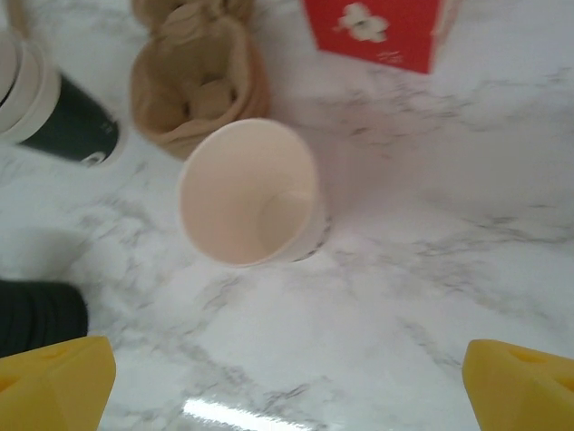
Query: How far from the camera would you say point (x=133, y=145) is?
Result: ~379 millimeters
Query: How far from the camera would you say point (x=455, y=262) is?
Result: ~264 millimeters
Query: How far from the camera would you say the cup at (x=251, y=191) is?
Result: ~290 millimeters
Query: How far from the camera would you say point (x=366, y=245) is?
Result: ~286 millimeters
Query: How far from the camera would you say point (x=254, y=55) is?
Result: ~276 millimeters
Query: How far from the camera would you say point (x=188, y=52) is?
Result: ~301 millimeters
